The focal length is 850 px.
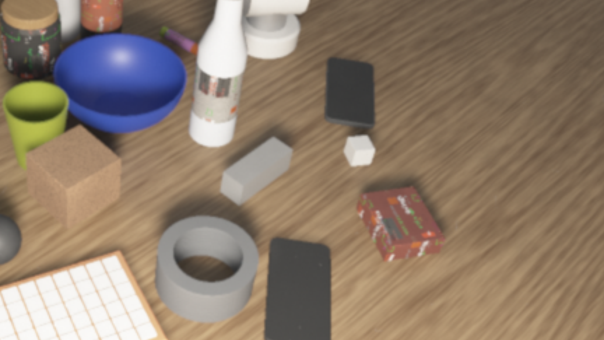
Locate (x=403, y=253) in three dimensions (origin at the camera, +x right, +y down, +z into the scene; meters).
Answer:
(0.116, 0.098, 1.016)

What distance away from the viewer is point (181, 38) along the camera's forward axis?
1228 mm

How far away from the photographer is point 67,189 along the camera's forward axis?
91.3 centimetres

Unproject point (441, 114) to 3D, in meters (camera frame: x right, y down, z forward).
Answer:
(0.192, -0.079, 1.232)

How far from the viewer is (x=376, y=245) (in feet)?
3.370

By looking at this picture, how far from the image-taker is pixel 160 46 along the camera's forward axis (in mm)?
1132

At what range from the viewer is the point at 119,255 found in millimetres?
928

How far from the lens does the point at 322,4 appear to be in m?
1.381

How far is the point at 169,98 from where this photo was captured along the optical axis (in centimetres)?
111.7

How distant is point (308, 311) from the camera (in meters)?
0.932

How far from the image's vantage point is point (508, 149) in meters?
1.203

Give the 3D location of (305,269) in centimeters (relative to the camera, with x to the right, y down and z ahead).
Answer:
(0.3, 11.2, 97.3)
